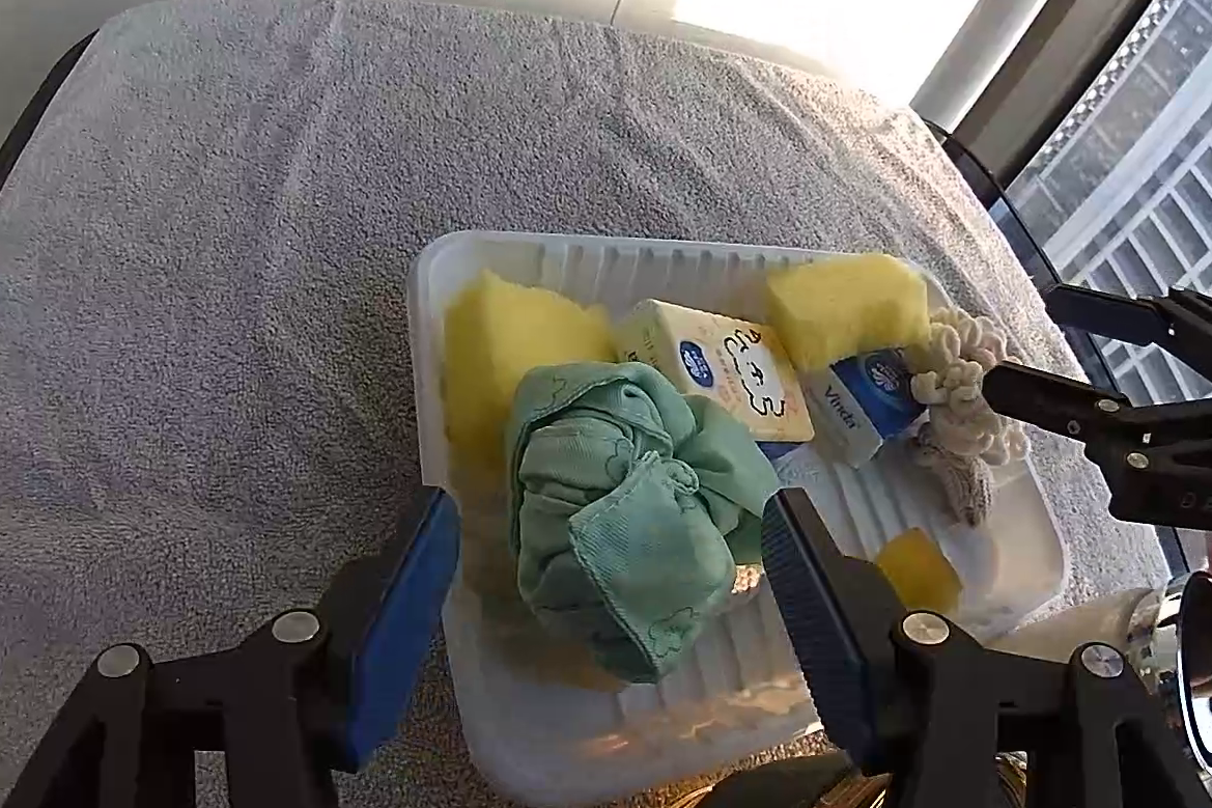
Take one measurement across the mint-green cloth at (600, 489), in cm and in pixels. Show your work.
Actual size ≈ 6.7 cm
Endpoints: (510, 417), (729, 593)
Apparent size = √((729 − 510)² + (593 − 417)²) = 281 px
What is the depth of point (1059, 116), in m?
0.60
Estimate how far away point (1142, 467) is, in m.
0.13
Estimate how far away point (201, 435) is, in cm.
18.8
